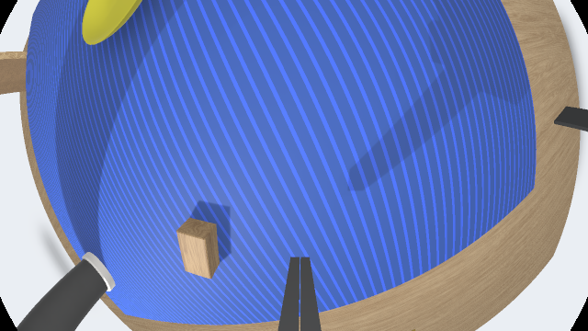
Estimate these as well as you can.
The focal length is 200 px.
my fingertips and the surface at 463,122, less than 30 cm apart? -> Yes.
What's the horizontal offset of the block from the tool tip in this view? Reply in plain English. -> The left/right displacement of the block relative to the tool tip is 8.6 cm to the left.
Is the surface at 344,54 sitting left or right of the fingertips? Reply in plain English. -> In the photo, the surface at 344,54 is found to the right of the gripper.
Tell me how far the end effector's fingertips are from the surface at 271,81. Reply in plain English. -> The gap between the jaw tips and the surface at 271,81 is about 12.8 cm.
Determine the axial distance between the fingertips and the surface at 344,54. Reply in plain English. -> Along the tool axis, the surface at 344,54 sits beyond the tool tip by 5.0 cm.
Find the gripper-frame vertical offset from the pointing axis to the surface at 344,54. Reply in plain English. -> The gripper's vertical error to the surface at 344,54, expressed in its own frame, is 13.6 cm up.
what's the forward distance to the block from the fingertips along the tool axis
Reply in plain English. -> The block lies ahead of the gripper tips, along the gripper axis, by 2.5 cm.
